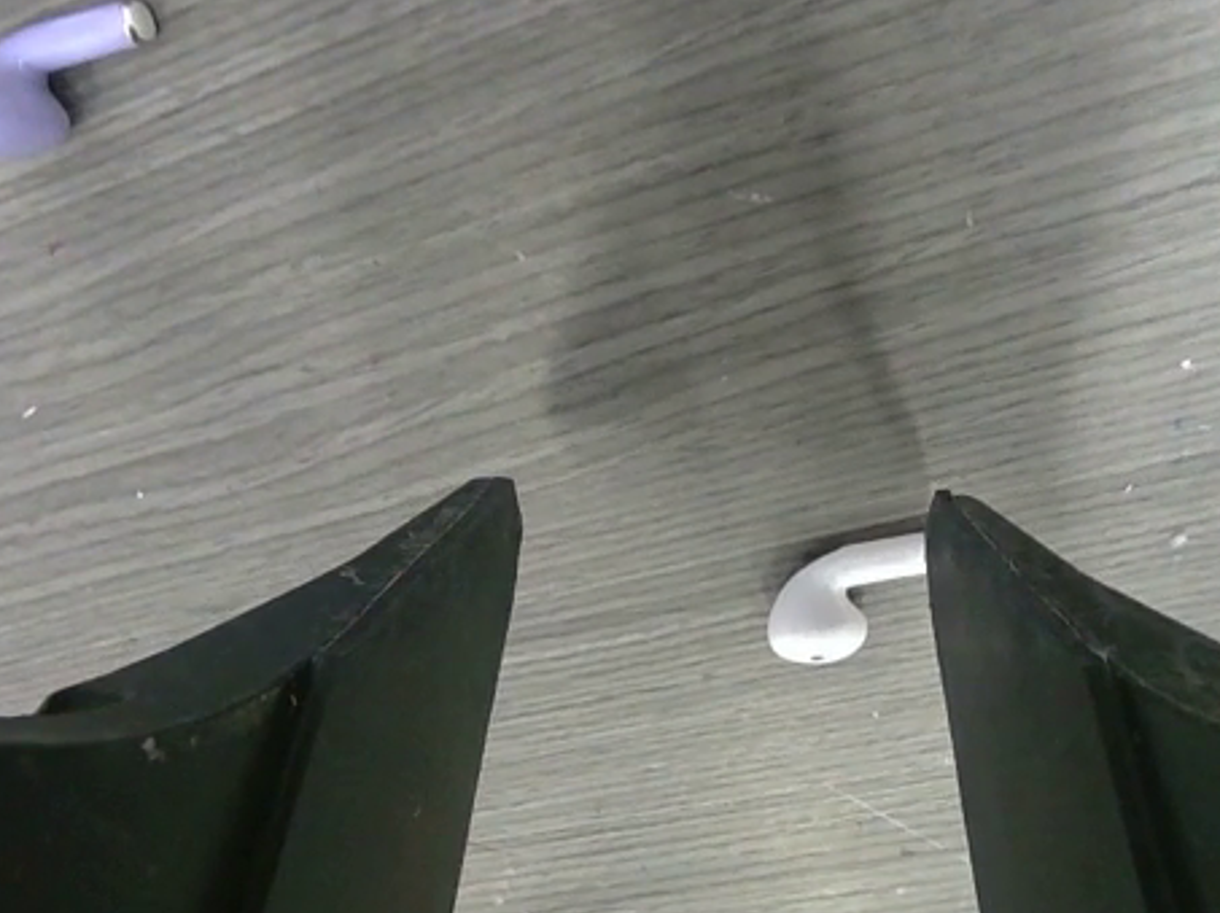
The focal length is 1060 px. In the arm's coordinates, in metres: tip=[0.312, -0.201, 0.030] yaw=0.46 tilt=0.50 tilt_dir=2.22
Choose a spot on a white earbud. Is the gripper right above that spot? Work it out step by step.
White earbud: pixel (820, 626)
Where the gripper would land: (728, 459)
Offset right in the picture ≈ 0.014 m
Offset up in the picture ≈ -0.025 m
Picture right, in the arm's axes = (cos(yaw), sin(yaw)) = (cos(0.46), sin(0.46)) = (0.896, 0.444)
Picture up, in the arm's axes = (-sin(yaw), cos(yaw)) = (-0.444, 0.896)
Move = offset right * picture right + offset up * picture up = 0.014 * (0.896, 0.444) + (-0.025) * (-0.444, 0.896) = (0.024, -0.016) m
Target = tip + move = (0.312, -0.201) + (0.024, -0.016) = (0.336, -0.217) m
Length of the move = sqrt(0.024^2 + (-0.016)^2) = 0.029 m
Lined up (within 0.02 m)? 0.029 >= 0.02, so no
